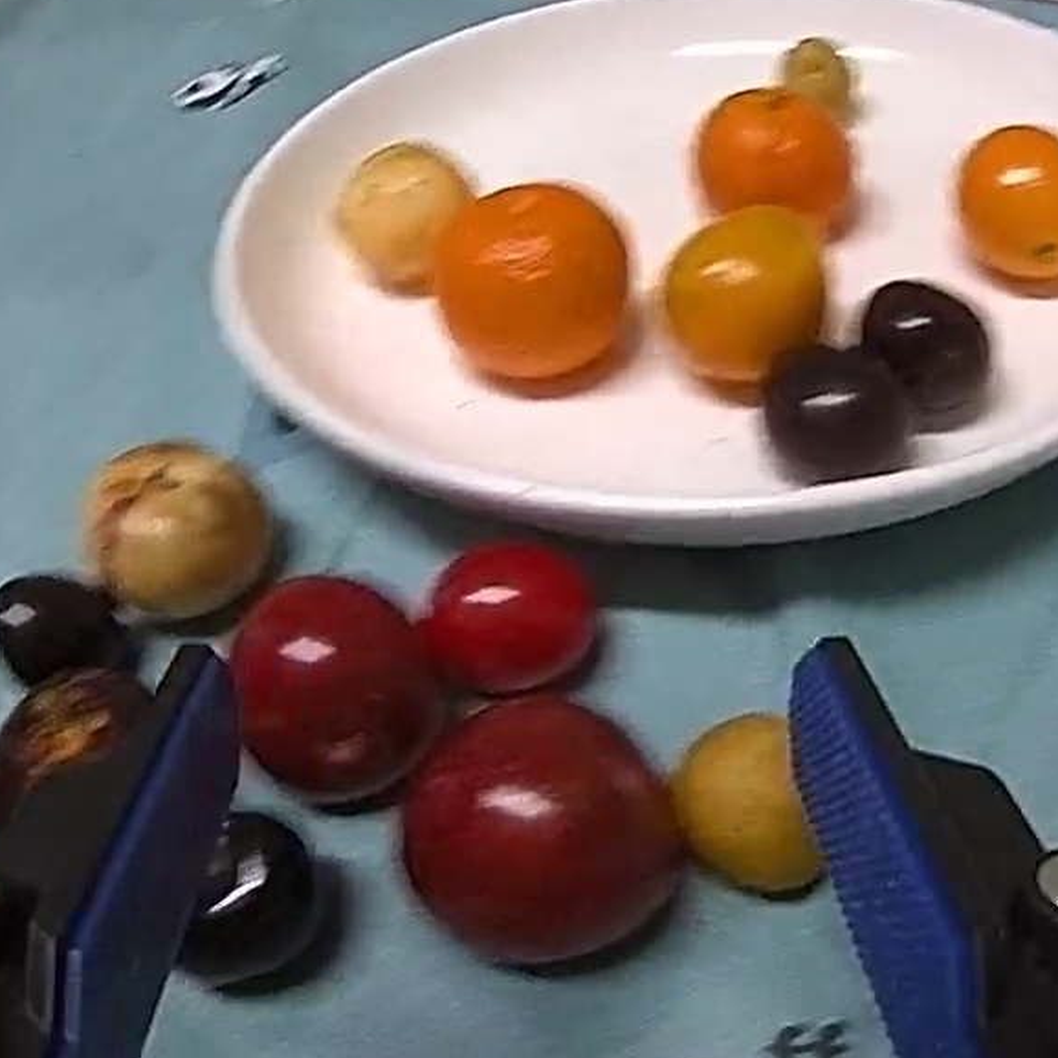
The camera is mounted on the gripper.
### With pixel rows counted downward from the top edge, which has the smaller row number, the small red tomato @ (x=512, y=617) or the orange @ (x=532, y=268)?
The orange

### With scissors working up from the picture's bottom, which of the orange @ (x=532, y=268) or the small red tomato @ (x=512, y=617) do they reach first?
The small red tomato

